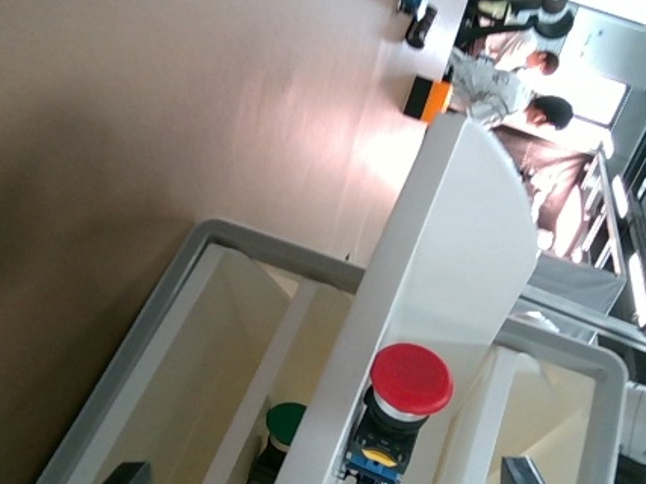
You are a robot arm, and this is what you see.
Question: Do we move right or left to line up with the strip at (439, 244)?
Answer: Right.

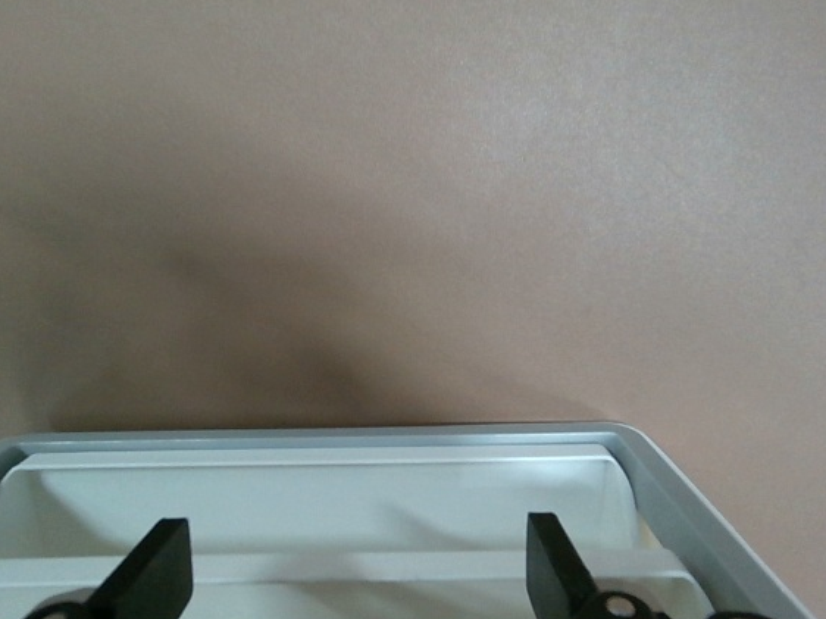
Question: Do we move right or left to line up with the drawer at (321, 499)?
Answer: Left.

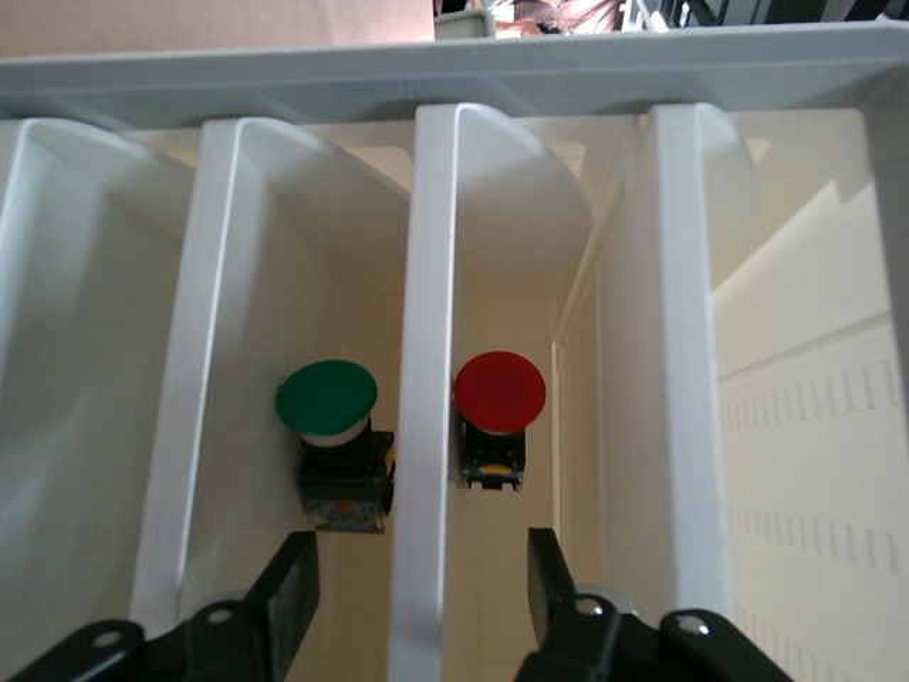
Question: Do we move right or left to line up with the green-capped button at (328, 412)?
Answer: Left.

